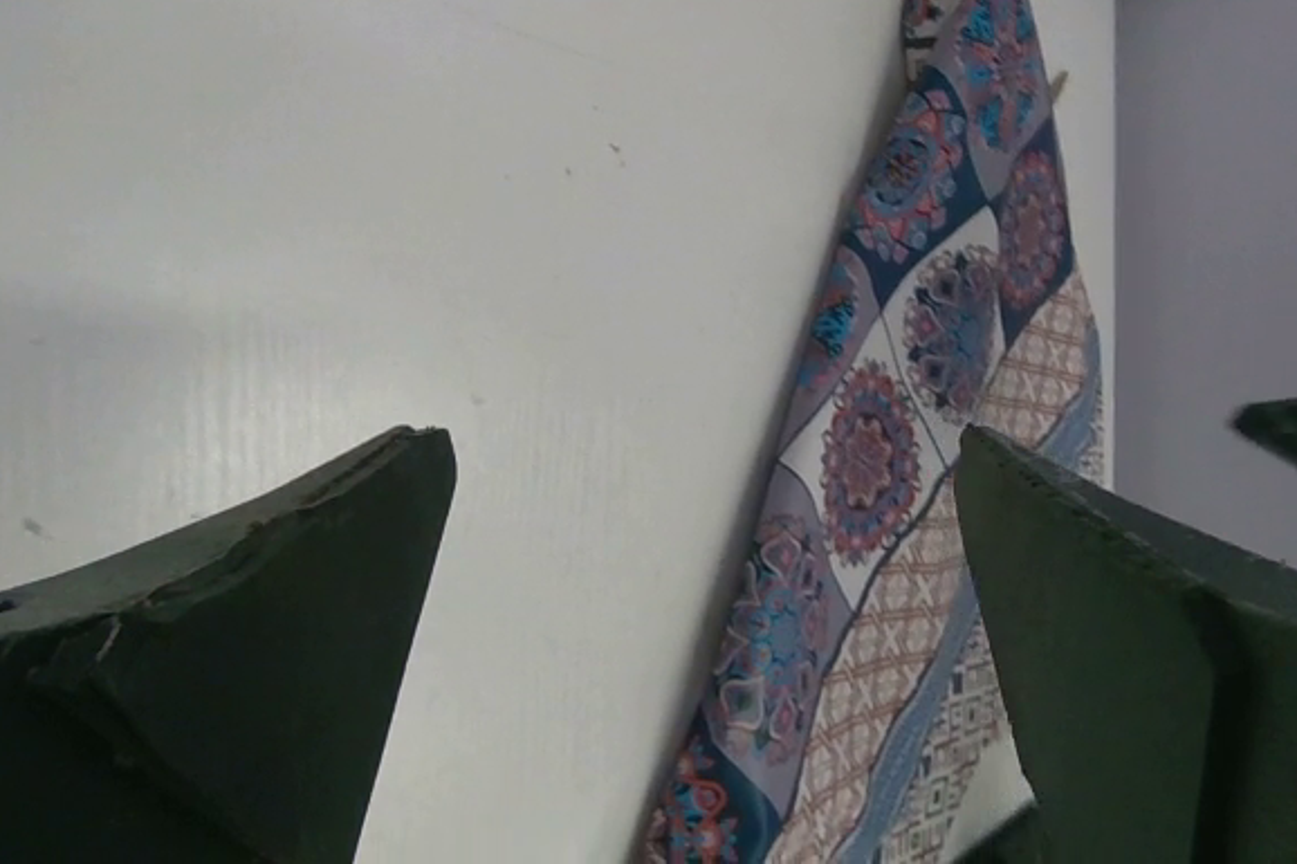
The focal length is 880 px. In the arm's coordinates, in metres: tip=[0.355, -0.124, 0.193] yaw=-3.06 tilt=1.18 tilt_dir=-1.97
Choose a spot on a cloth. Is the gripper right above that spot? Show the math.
Cloth: pixel (851, 719)
Going straight down, the gripper lands at: (272, 423)
Offset right in the picture ≈ 0.315 m
Offset up in the picture ≈ -0.165 m
Picture right, in the arm's axes = (cos(yaw), sin(yaw)) = (cos(-3.06), sin(-3.06)) = (-0.997, -0.082)
Picture up, in the arm's axes = (-sin(yaw), cos(yaw)) = (0.082, -0.997)
Move = offset right × picture right + offset up × picture up = 0.315 × (-0.997, -0.082) + (-0.165) × (0.082, -0.997) = (-0.328, 0.139) m
Target = tip + move = (0.355, -0.124) + (-0.328, 0.139) = (0.027, 0.015) m
Length of the move = √((-0.328)² + 0.139²) = 0.356 m
Lined up (within 0.02 m)? 0.356 ≥ 0.02, so no
